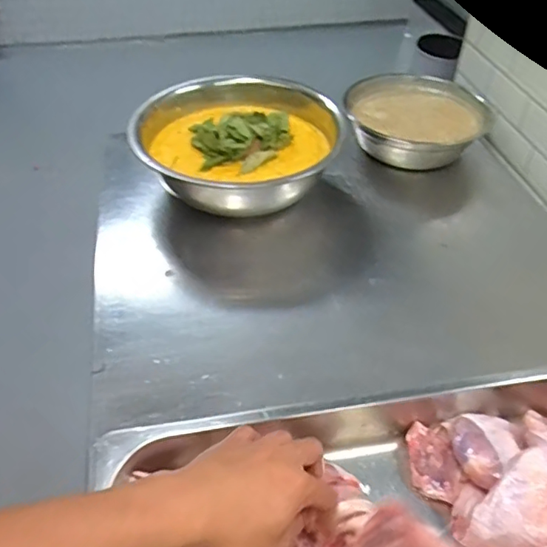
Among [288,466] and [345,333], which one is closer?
[288,466]

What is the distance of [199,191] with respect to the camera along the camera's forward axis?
0.841m

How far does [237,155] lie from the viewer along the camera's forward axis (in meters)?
0.854

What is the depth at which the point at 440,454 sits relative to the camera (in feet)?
1.822

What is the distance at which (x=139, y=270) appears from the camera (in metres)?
0.780

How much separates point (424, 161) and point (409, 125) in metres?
0.079

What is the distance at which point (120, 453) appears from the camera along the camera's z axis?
507 millimetres

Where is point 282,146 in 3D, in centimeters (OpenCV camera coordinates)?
(1.4, -20.4, 89.2)

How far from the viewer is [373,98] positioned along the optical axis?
1.066 metres

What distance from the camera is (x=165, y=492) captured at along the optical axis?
36.1cm

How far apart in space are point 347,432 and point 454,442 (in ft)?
0.340

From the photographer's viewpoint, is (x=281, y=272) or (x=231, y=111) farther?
(x=231, y=111)

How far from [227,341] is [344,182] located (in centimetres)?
39.9

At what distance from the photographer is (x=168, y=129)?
93.9 centimetres

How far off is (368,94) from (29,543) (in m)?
0.973

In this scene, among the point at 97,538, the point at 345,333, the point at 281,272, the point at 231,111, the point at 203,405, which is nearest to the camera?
the point at 97,538

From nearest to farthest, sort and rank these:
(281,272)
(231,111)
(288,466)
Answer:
1. (288,466)
2. (281,272)
3. (231,111)

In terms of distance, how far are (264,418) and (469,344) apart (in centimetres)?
31.2

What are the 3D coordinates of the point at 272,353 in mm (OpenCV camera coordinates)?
(-1, 96, 662)

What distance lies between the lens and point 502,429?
1.764ft

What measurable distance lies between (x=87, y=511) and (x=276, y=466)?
0.452 feet

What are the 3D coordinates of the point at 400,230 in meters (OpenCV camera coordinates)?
(0.209, -0.071, 0.916)

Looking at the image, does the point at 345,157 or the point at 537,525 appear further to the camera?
the point at 345,157
